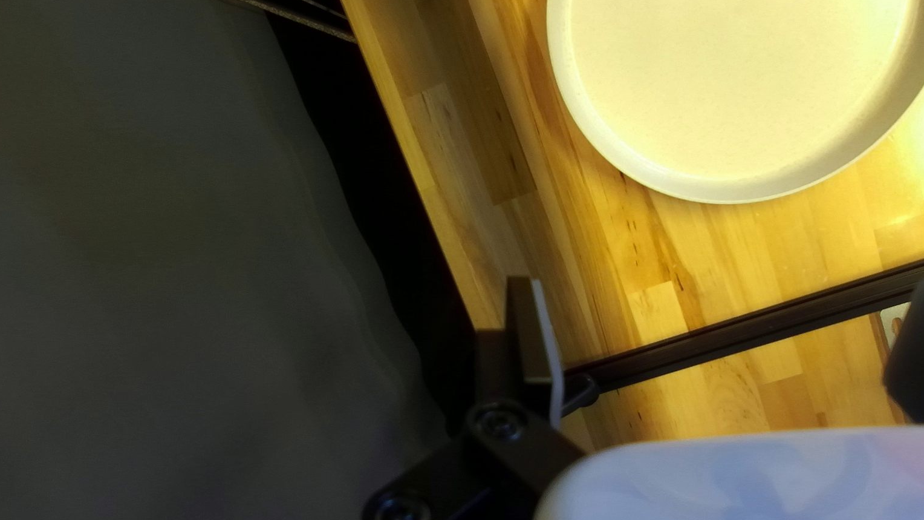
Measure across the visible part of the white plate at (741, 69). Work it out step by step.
Physical size ≈ 22.7 cm
Edge pixels: (557, 83), (923, 83)
Apparent size = 923 - 557 = 366 px
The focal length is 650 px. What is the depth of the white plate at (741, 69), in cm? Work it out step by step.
Depth = focal length · physical size / apparent size = 650 · 22.7 / 366 = 40.3 cm
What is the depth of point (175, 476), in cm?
38.1
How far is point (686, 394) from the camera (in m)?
0.51
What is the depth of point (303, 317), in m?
0.53
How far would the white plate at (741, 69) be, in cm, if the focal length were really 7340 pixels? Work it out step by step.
Depth = focal length · physical size / apparent size = 7340 · 22.7 / 366 = 455.2 cm
